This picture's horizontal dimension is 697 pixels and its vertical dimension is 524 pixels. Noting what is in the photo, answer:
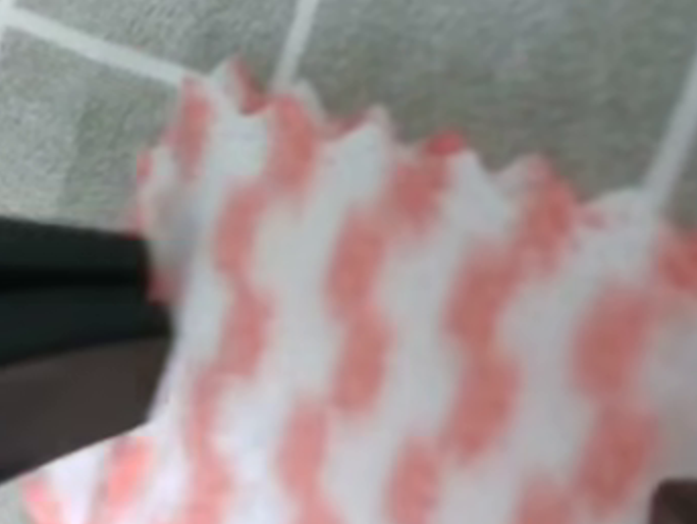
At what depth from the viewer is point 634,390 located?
12.6 cm

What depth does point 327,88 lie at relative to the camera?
15.1cm

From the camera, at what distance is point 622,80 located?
0.447ft

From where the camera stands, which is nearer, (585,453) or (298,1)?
(585,453)

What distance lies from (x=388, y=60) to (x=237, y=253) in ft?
0.098

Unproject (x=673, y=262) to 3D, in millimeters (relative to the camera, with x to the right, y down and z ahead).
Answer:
(33, 0, 130)

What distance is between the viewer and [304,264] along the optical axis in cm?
15.0

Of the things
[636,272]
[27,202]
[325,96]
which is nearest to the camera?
[636,272]

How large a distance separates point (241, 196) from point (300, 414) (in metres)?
0.029

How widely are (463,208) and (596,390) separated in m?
0.026

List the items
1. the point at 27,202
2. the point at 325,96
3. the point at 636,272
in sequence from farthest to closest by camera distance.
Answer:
the point at 27,202 > the point at 325,96 > the point at 636,272

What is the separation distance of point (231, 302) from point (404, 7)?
0.135ft

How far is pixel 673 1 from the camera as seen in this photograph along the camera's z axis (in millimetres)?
134

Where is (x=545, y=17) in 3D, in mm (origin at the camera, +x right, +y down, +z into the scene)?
(21, -27, 140)

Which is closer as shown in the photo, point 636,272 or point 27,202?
point 636,272

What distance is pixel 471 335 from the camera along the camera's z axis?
0.138 m

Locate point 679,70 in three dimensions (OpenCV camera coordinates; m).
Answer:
(0.034, -0.020, 0.134)

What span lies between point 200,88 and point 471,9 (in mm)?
37

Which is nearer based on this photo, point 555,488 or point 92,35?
point 555,488

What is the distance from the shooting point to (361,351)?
0.476ft

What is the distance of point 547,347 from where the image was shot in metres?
0.132

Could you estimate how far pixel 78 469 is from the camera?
0.538 feet
